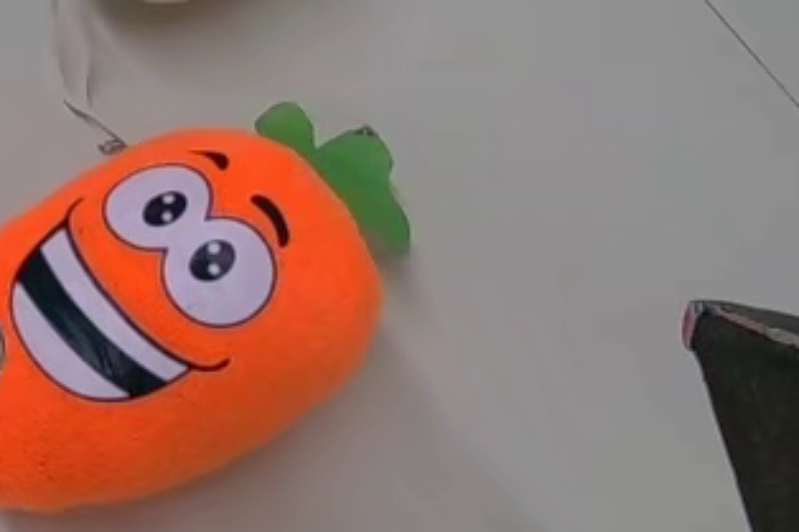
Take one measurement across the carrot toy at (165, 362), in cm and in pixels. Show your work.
Real size ≈ 6.0 cm
Edges: (74, 180), (218, 467)
Size in pixels = sqrt((218 - 74)^2 + (467 - 180)^2) = 321 px
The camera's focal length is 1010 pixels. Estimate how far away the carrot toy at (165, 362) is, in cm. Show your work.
Distance = focal length * real size / size in pixels = 1010 * 6.0 / 321 = 18.9 cm
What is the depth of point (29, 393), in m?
0.170
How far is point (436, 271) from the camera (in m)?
0.246
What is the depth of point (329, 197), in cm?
19.8
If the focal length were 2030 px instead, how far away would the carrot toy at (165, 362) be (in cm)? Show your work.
Distance = focal length * real size / size in pixels = 2030 * 6.0 / 321 = 37.9 cm
